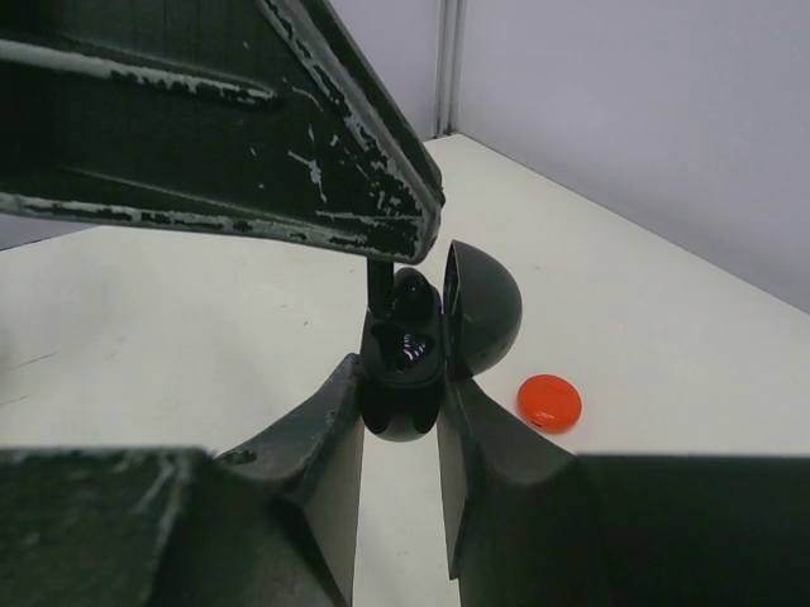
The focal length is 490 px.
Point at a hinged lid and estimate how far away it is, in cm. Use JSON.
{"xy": [486, 307], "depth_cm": 11.2}
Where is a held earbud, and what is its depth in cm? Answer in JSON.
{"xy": [379, 281], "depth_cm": 12.5}
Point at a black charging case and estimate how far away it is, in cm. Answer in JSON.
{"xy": [405, 380], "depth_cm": 11.4}
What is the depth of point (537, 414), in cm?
37.2
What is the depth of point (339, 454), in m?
0.086
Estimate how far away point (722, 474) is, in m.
0.033
